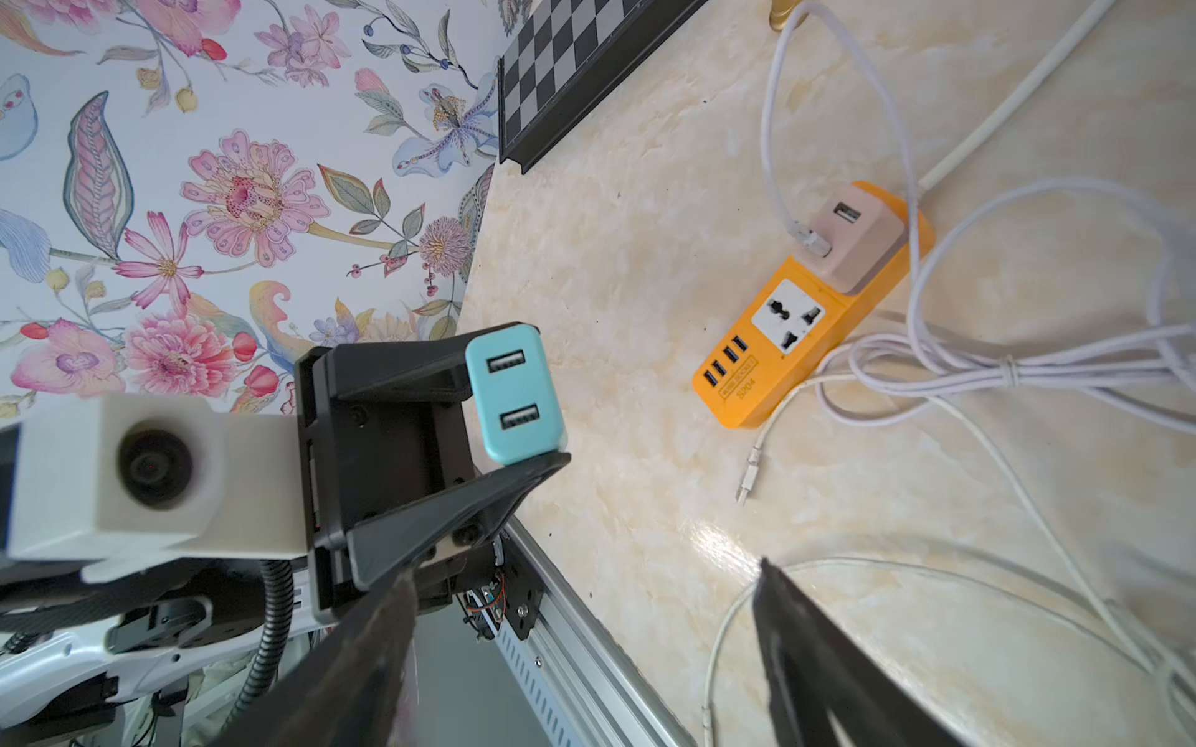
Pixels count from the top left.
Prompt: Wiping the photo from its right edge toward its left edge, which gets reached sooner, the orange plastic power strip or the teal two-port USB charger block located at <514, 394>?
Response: The orange plastic power strip

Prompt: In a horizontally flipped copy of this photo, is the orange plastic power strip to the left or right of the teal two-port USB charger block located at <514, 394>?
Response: Left

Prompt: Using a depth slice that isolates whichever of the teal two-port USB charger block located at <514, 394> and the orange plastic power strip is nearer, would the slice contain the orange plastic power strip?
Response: No

